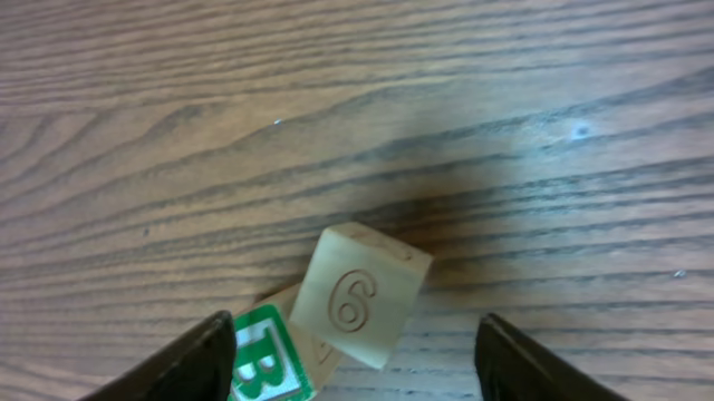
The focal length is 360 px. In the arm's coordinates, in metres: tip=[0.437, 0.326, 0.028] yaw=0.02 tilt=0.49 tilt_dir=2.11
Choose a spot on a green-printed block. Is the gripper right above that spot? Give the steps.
Green-printed block: pixel (271, 378)
Going straight down, the gripper lands at: (354, 329)
Error right in the image ≈ -0.025 m
Error up in the image ≈ -0.017 m
Image right, in the arm's axes = (cos(yaw), sin(yaw)) = (cos(0.02), sin(0.02)) = (1.000, 0.020)
Image up, in the arm's axes = (-sin(yaw), cos(yaw)) = (-0.020, 1.000)
Move = error right × image right + error up × image up = -0.025 × (1.000, 0.020) + (-0.017) × (-0.020, 1.000) = (-0.025, -0.018) m
New position = tip + move = (0.437, 0.326) + (-0.025, -0.018) = (0.412, 0.308) m
Distance to move = √((-0.025)² + (-0.018)²) = 0.031 m
Lined up (within 0.02 m)? 0.031 ≥ 0.02, so no
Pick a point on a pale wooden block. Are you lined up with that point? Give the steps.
Pale wooden block: pixel (318, 355)
Going straight down, the gripper lands at: (354, 329)
Error right in the image ≈ -0.014 m
Error up in the image ≈ -0.014 m
Image right, in the arm's axes = (cos(yaw), sin(yaw)) = (cos(0.02), sin(0.02)) = (1.000, 0.020)
Image up, in the arm's axes = (-sin(yaw), cos(yaw)) = (-0.020, 1.000)
Move = error right × image right + error up × image up = -0.014 × (1.000, 0.020) + (-0.014) × (-0.020, 1.000) = (-0.014, -0.014) m
New position = tip + move = (0.437, 0.326) + (-0.014, -0.014) = (0.423, 0.312) m
Distance to move = √((-0.014)² + (-0.014)²) = 0.01980 m
Lined up (within 0.02 m)? 0.01980 < 0.02, so yes
